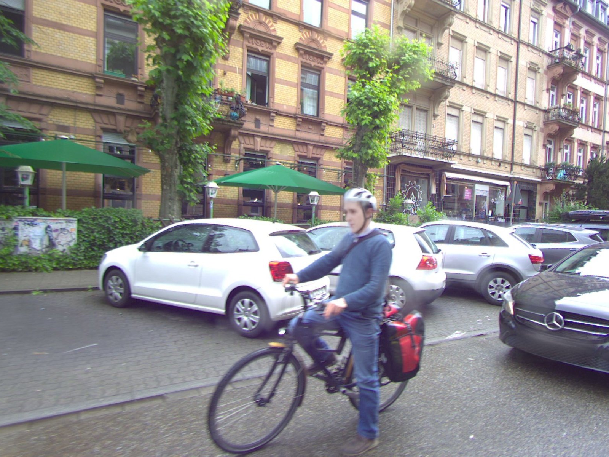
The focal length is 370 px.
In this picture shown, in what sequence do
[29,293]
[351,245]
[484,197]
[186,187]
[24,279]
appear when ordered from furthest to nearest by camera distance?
[484,197]
[186,187]
[24,279]
[29,293]
[351,245]

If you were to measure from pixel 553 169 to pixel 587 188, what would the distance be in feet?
8.13

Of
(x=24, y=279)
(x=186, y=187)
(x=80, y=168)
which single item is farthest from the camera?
(x=80, y=168)

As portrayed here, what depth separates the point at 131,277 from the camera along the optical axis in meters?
5.69

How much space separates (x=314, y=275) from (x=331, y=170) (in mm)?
14016

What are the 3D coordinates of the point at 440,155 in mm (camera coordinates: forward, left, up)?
(18117, -6661, 3391)

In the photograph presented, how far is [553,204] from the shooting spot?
2287 centimetres

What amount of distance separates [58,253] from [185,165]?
4.03 meters

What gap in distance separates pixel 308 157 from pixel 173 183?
7.00 metres

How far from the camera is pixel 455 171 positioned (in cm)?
2027

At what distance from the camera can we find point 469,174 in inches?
821

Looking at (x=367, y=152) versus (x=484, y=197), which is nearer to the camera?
(x=367, y=152)

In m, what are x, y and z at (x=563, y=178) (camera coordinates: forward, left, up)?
(24.28, -17.12, 3.21)

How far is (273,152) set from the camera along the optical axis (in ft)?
49.4

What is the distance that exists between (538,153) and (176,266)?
86.6ft

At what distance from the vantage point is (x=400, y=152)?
56.0ft

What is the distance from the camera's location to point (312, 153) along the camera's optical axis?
1593cm

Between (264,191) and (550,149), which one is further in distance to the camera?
(550,149)

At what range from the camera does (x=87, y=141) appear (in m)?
11.9

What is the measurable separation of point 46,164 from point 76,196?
47.0 inches

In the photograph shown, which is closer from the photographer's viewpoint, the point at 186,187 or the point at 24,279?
the point at 24,279

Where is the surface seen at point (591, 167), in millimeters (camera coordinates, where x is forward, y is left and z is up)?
(23486, -18356, 3726)

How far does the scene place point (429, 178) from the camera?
62.8 feet
